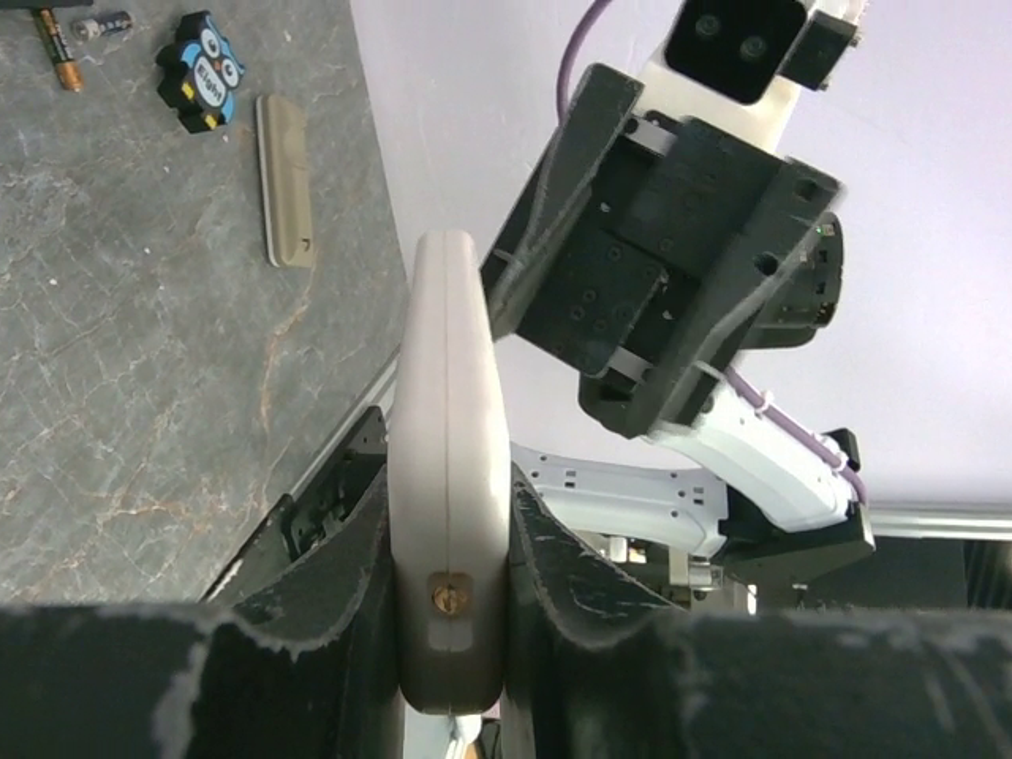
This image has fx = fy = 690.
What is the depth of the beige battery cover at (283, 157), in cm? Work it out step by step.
True size ≈ 13.3 cm
Edges: (278, 94), (292, 267)
Apparent size = √((292 − 278)² + (267 − 94)²) = 174 px
Distance from the camera = focal length × true size / apparent size = 690 × 13.3 / 174 = 52.7 cm
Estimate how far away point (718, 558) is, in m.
0.55
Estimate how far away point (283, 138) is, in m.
0.53
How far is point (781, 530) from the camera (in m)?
0.50
